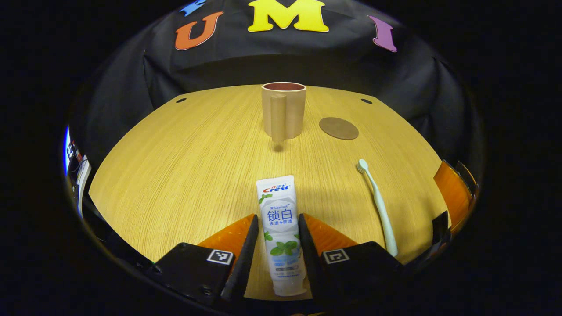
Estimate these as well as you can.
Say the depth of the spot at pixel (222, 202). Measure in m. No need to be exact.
0.17 m
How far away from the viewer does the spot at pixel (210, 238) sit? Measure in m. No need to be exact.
0.09 m
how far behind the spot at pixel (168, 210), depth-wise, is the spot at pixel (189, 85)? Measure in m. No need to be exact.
0.39 m
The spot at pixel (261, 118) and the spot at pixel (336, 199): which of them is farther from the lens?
the spot at pixel (261, 118)
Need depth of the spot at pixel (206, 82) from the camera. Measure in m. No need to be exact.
0.55 m
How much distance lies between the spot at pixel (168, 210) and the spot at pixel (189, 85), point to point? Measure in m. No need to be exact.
0.75 m
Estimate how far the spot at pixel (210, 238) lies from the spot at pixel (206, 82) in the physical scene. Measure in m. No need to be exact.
0.78 m
